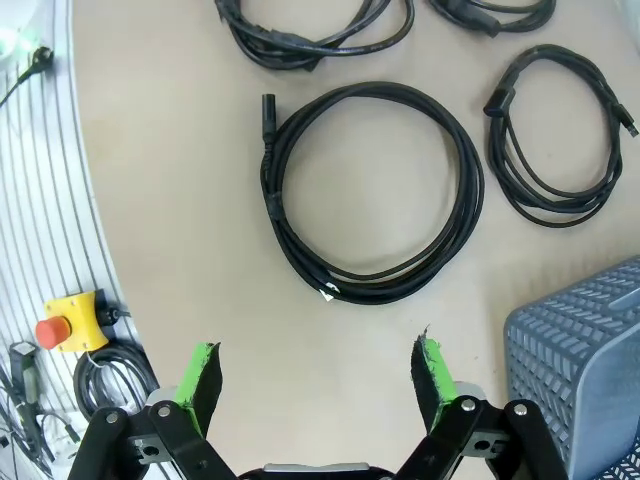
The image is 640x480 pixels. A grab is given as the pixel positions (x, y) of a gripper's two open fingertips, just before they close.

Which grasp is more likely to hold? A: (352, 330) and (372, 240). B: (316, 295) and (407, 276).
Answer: A

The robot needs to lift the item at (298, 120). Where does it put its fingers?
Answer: [[398, 246], [420, 302]]

